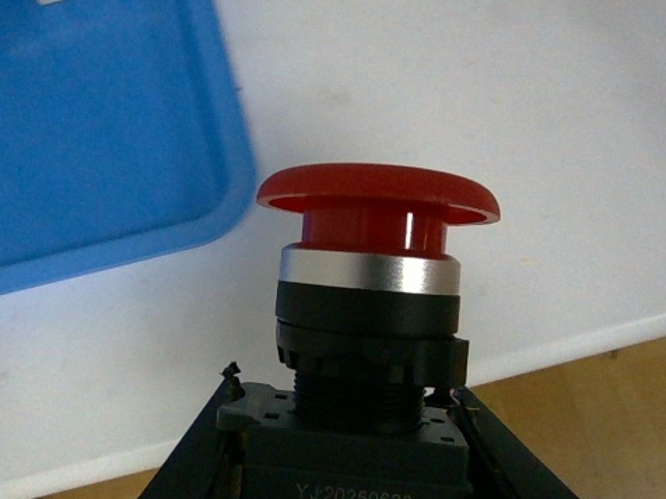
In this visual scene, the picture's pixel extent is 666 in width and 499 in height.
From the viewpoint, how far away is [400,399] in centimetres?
7.9

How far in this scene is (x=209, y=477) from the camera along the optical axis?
0.070 meters

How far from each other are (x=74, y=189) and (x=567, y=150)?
278mm

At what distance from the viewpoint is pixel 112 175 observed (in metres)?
0.300

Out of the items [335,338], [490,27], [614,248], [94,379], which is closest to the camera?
[335,338]

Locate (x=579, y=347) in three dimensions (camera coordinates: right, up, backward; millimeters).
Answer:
(123, -49, -288)

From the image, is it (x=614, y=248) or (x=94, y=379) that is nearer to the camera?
(x=94, y=379)

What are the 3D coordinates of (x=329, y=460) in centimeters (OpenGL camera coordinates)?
(-0.1, -2.9, -7.5)

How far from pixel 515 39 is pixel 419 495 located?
34.3cm

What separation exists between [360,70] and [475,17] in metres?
0.085

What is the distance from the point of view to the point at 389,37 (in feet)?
1.160

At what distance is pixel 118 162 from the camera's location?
303 millimetres

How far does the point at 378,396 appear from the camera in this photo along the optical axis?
0.079m

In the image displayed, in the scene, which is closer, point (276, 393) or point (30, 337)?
point (276, 393)

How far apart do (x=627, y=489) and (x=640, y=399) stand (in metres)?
0.161

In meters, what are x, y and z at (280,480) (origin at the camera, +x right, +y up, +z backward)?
(-0.007, -0.031, -0.074)

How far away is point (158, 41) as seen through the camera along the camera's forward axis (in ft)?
1.088

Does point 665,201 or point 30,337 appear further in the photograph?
point 665,201

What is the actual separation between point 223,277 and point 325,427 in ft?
0.715

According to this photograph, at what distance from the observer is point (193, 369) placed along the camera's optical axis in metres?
0.271

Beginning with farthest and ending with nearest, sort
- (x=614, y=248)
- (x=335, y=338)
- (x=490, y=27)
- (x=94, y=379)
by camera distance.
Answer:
(x=490, y=27) → (x=614, y=248) → (x=94, y=379) → (x=335, y=338)

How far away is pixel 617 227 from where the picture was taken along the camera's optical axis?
12.34 inches
